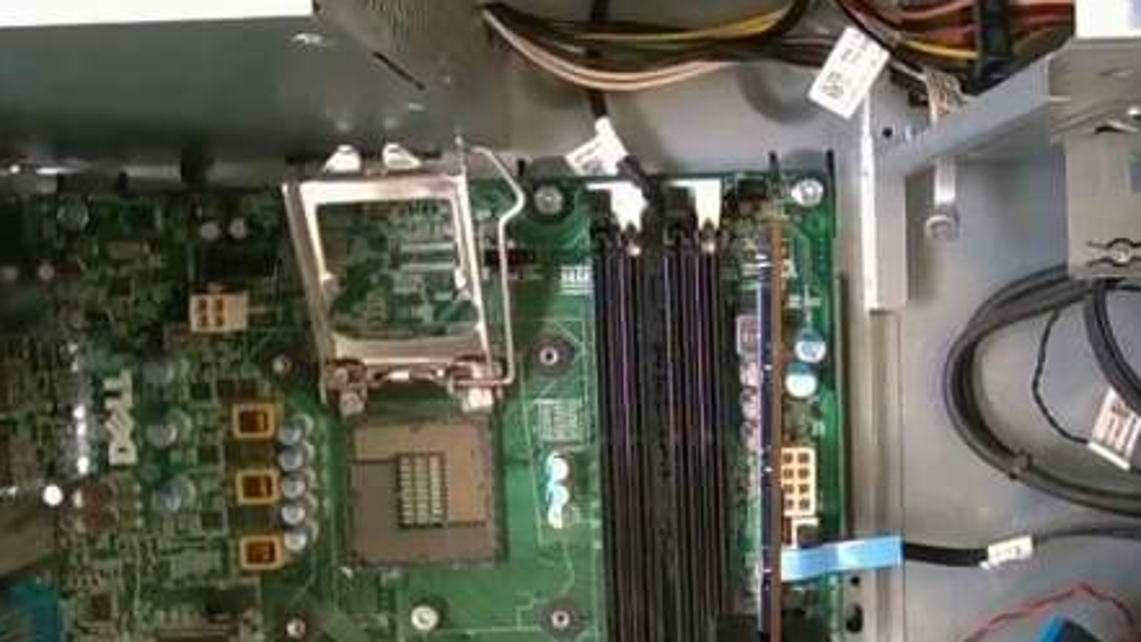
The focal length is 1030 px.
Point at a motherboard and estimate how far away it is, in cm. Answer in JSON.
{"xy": [340, 560], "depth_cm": 28.7}
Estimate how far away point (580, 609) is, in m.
0.29
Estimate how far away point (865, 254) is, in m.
0.29
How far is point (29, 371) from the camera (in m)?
0.28
